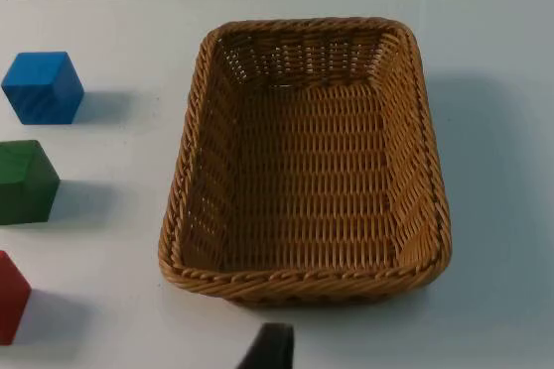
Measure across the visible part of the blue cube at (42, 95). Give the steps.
True size ≈ 6.9 cm
Edge pixels: (42, 53), (42, 124)
Size in pixels = 124 - 53 = 71 px
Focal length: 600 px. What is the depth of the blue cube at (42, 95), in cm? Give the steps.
Distance = focal length * true size / size in pixels = 600 * 6.9 / 71 = 58.3 cm
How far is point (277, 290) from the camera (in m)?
0.400
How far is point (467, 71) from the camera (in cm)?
63.0
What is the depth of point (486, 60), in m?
0.642
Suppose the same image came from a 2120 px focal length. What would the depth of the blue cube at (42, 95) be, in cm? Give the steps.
Distance = focal length * true size / size in pixels = 2120 * 6.9 / 71 = 206.0 cm
